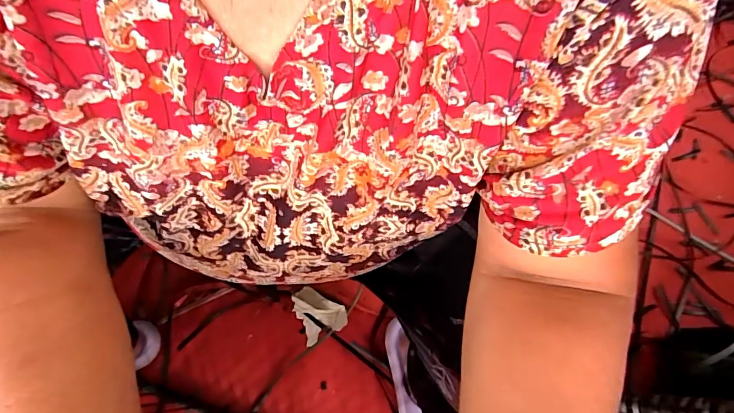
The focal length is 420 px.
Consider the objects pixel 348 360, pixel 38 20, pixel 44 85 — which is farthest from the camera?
pixel 348 360

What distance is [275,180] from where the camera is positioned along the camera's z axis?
11.19 inches

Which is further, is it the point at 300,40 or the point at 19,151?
the point at 19,151

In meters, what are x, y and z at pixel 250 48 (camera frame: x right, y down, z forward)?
(-0.057, -0.077, 0.207)

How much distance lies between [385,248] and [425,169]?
9.4 centimetres

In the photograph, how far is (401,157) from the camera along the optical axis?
0.782 feet

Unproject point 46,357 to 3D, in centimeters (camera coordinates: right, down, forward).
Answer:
(-17.8, 8.4, 23.5)

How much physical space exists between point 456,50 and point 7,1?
18.3cm

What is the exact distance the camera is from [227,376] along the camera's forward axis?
748mm

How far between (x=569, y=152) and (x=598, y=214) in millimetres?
41

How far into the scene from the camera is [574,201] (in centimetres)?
22.2

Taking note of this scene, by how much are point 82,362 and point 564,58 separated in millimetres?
302

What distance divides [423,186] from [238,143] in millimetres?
121

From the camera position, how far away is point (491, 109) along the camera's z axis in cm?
20.9

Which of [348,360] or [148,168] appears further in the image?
[348,360]

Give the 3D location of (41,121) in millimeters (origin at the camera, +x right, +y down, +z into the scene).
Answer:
(-177, -46, 231)

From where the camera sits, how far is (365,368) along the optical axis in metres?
0.747

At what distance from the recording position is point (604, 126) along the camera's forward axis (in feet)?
0.639

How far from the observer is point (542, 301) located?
24.4 cm

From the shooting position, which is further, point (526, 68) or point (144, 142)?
point (144, 142)

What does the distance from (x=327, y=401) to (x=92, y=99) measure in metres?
0.649

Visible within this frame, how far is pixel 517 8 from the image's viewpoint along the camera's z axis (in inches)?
6.93

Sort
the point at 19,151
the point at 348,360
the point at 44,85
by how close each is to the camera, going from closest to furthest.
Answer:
the point at 44,85 < the point at 19,151 < the point at 348,360
